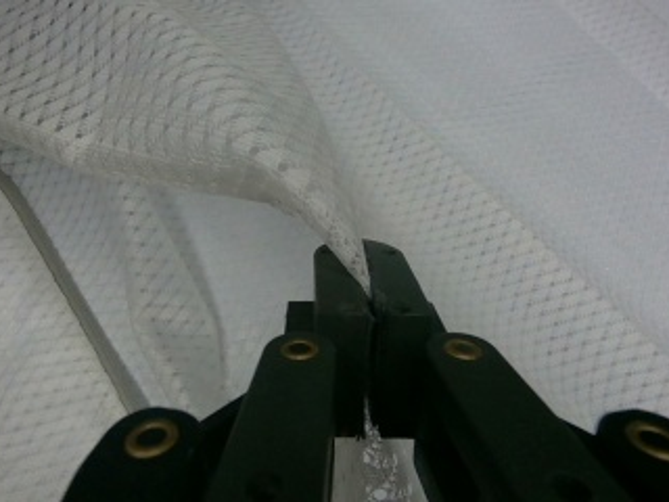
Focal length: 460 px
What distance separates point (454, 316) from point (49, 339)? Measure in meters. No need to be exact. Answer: approx. 0.18 meters
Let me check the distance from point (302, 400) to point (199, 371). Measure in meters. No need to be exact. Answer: approx. 0.13 meters
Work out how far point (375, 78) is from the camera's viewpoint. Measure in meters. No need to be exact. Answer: approx. 0.25 meters
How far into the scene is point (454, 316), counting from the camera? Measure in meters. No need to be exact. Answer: approx. 0.21 meters
